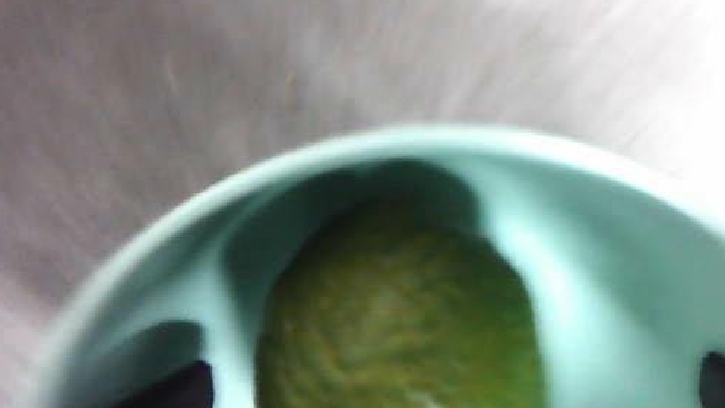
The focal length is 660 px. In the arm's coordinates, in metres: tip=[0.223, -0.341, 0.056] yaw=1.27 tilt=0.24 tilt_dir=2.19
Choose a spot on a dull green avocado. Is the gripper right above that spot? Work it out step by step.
Dull green avocado: pixel (402, 407)
Spot straight below the gripper: (465, 375)
Offset right in the image ≈ -0.012 m
Offset up in the image ≈ 0.002 m
Image right, in the arm's axes = (cos(yaw), sin(yaw)) = (cos(1.27), sin(1.27)) = (0.296, 0.955)
Image up, in the arm's axes = (-sin(yaw), cos(yaw)) = (-0.955, 0.296)
Move = offset right · image right + offset up · image up = -0.012 · (0.296, 0.955) + 0.002 · (-0.955, 0.296) = (-0.005, -0.011) m
New position = tip + move = (0.223, -0.341) + (-0.005, -0.011) = (0.218, -0.352) m
Length of the move = √((-0.005)² + (-0.011)²) = 0.012 m
Lined up (within 0.02 m)? 0.012 < 0.02, so yes
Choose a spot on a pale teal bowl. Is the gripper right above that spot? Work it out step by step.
Pale teal bowl: pixel (624, 304)
Spot straight below the gripper: (465, 375)
Offset right in the image ≈ 0.039 m
Offset up in the image ≈ 0.006 m
Image right, in the arm's axes = (cos(yaw), sin(yaw)) = (cos(1.27), sin(1.27)) = (0.296, 0.955)
Image up, in the arm's axes = (-sin(yaw), cos(yaw)) = (-0.955, 0.296)
Move = offset right · image right + offset up · image up = 0.039 · (0.296, 0.955) + 0.006 · (-0.955, 0.296) = (0.006, 0.039) m
New position = tip + move = (0.223, -0.341) + (0.006, 0.039) = (0.229, -0.302) m
Length of the move = √(0.006² + 0.039²) = 0.039 m
Lined up (within 0.02 m)? 0.039 ≥ 0.02, so no
